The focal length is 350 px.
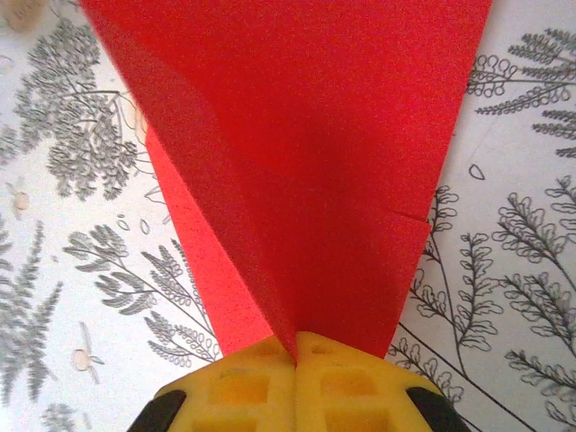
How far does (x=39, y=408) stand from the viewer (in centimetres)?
13.8

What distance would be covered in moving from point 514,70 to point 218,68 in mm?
77

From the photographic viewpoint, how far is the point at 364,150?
9.0 cm

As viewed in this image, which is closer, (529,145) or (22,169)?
(529,145)

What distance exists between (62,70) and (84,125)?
0.03 meters

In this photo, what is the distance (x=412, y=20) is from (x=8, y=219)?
6.91 inches

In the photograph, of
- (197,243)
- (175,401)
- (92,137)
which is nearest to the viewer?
(175,401)

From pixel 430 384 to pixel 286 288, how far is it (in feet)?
0.14

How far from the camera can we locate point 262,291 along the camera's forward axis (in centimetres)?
8.8

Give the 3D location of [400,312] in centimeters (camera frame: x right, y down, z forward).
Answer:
(2.7, 2.4, 8.6)

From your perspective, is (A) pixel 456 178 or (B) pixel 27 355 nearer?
(A) pixel 456 178

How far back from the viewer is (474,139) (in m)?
0.08

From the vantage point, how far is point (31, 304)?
14.3 centimetres

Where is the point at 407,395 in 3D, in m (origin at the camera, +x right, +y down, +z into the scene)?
(0.020, 0.031, 0.060)

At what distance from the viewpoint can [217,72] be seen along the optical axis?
0.10 m

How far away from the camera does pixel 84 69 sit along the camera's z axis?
0.14 m

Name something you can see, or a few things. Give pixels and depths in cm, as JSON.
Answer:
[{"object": "red sheet", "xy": [306, 162], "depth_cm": 9.6}]

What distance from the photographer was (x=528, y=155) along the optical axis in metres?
0.08
